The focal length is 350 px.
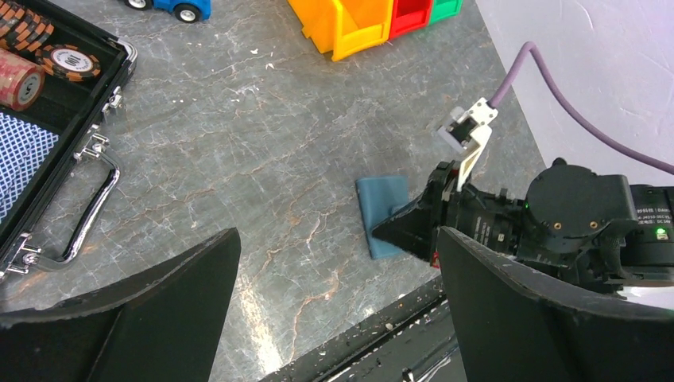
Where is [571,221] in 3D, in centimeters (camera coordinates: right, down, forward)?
(16.3, 2.1, 24.3)

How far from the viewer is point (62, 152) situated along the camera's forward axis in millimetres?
261

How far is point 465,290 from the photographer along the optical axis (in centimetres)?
11.6

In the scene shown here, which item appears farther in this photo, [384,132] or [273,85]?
[384,132]

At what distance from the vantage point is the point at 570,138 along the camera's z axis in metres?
0.737

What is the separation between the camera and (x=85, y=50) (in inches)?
11.88

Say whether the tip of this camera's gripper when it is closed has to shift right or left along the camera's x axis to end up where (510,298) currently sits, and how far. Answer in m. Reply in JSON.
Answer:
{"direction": "right", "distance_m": 0.044}

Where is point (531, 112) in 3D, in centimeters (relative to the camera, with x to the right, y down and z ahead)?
(43.2, -18.4, 78.4)

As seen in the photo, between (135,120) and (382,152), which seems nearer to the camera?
(135,120)

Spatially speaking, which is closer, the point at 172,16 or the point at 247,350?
the point at 247,350

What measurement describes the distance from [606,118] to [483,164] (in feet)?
0.960

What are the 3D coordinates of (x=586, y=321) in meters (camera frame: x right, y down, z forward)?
(0.042, 0.022, 0.059)

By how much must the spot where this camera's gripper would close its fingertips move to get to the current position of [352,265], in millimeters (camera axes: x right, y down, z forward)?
(14, 69, 264)

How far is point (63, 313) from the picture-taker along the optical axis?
0.060 metres

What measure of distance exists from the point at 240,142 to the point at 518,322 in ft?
1.137

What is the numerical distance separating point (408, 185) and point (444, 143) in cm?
12.7

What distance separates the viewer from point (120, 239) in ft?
0.967

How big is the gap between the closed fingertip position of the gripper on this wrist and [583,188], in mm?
204

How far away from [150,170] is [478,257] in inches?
12.32

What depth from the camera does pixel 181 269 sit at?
96mm

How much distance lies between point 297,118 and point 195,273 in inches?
13.61

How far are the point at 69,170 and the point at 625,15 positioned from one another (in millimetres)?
866

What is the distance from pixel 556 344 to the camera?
0.221 ft

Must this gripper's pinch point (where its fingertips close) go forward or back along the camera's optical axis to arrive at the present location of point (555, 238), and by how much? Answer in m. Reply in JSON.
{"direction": "forward", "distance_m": 0.106}

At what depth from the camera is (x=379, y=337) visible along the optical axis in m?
0.415

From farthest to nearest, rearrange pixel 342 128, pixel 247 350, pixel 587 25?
pixel 587 25 > pixel 342 128 > pixel 247 350

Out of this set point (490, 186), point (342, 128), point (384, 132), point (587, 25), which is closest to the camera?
point (342, 128)
